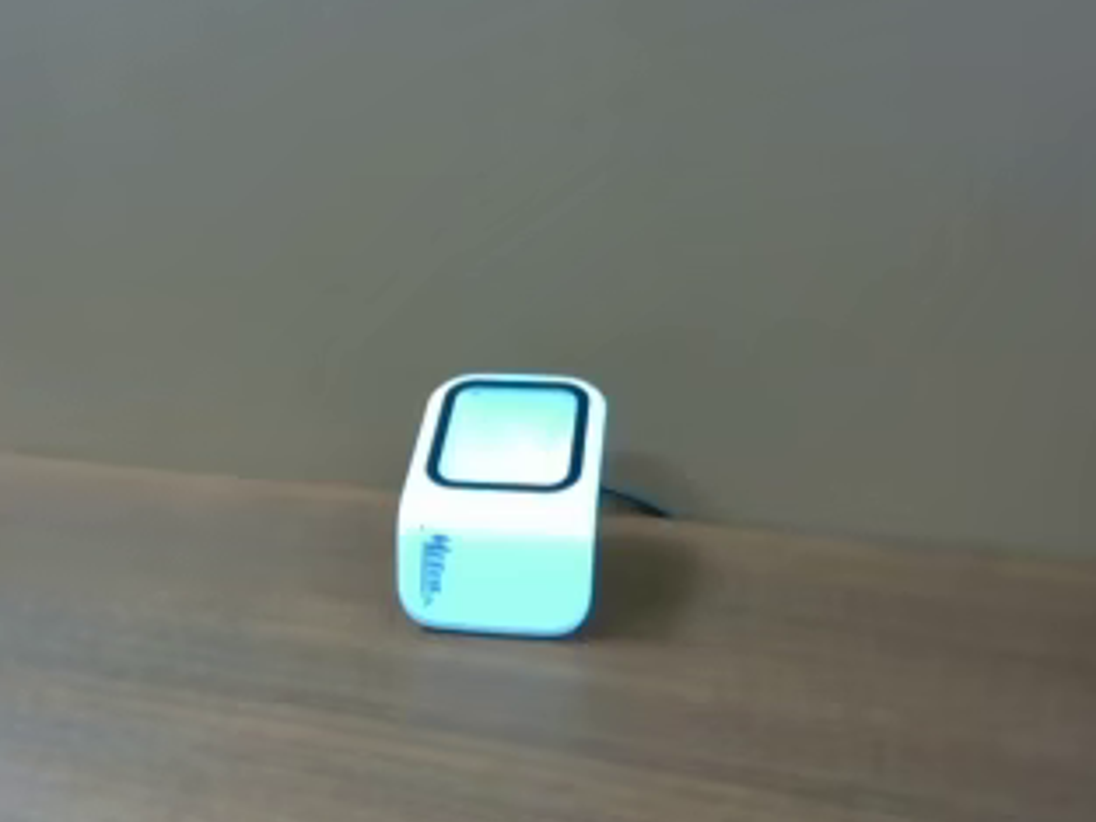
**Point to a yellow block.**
Not in this picture

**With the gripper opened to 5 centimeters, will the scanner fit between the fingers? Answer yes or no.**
No

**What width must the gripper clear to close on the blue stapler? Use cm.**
Not in frame

